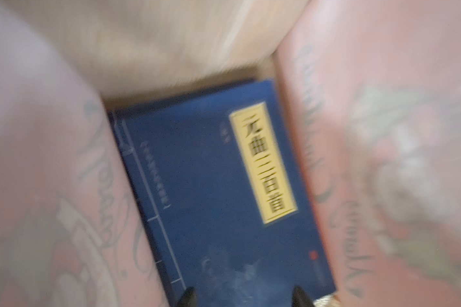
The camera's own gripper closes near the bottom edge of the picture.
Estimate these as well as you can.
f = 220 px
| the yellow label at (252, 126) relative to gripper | Right 0.8 cm, up 4.3 cm, forward 10.2 cm |
